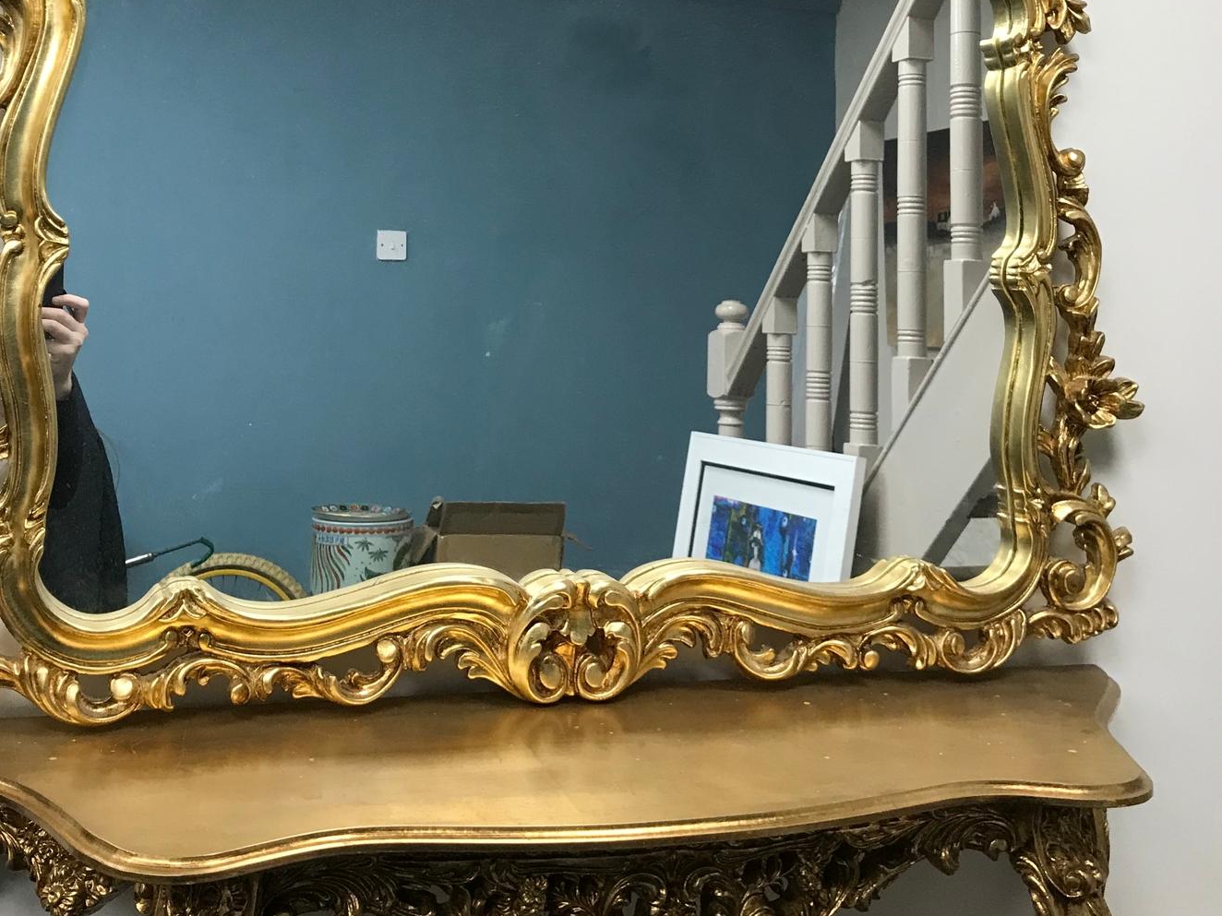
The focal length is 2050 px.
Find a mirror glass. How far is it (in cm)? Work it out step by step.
Location: (514, 198)
Edges: (64, 213), (994, 169)
Apparent size = √((994 - 64)² + (213 - 169)²) = 931 px
Actual size ≈ 88.2 cm
Depth = focal length · actual size / apparent size = 2050 · 88.2 / 931 = 194.2 cm
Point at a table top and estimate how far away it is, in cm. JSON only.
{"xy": [533, 768], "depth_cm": 170.0}
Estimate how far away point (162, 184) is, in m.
1.847
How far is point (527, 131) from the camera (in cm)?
195.7
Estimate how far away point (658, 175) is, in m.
1.996
